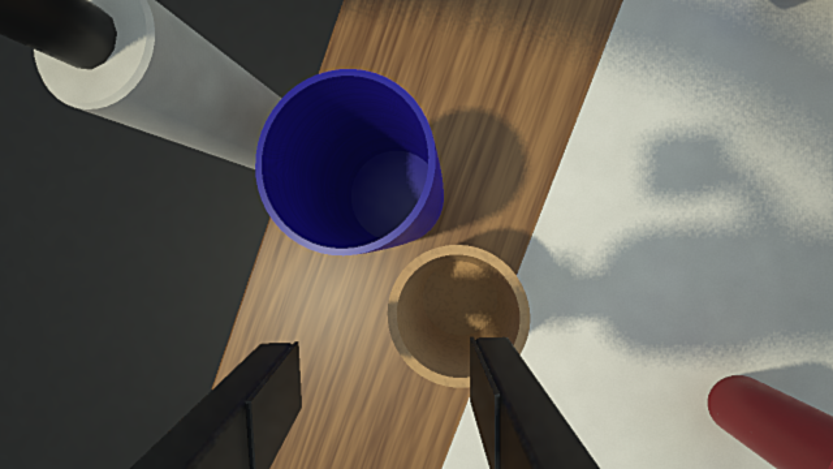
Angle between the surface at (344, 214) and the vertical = 3°
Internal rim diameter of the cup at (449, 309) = 0.054 metres
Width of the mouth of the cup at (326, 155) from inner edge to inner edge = 0.061 metres
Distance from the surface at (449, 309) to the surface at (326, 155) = 0.109 metres
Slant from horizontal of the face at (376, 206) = 0°
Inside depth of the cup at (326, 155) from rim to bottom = 0.091 metres
